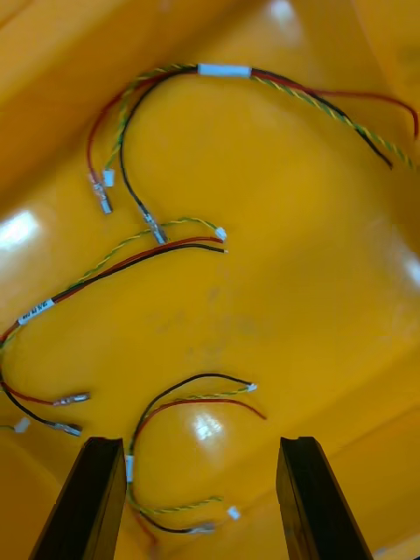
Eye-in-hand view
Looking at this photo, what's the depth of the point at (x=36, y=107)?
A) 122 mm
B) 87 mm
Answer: A
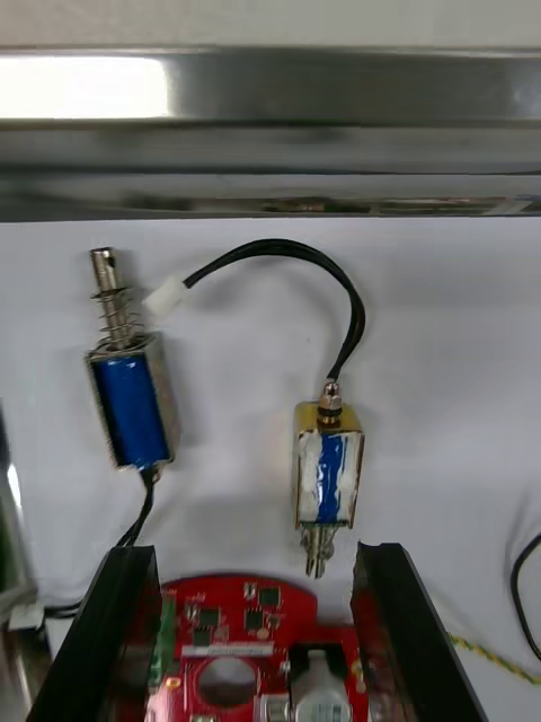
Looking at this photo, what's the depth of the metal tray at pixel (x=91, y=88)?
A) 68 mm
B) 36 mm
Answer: A
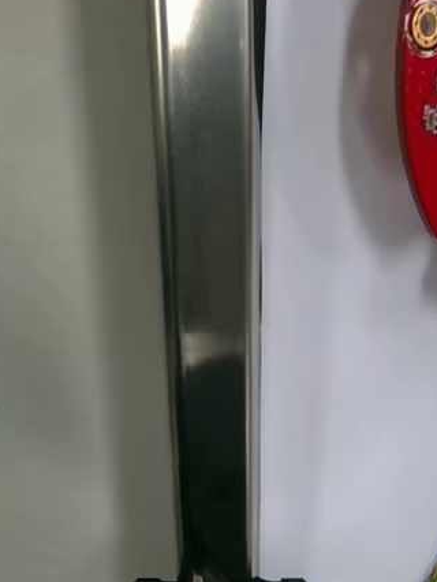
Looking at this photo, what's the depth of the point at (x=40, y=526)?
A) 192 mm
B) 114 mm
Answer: B
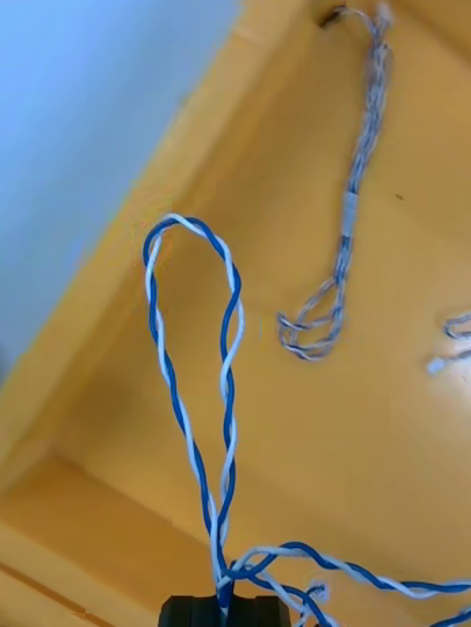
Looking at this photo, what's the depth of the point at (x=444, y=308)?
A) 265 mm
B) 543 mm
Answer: A
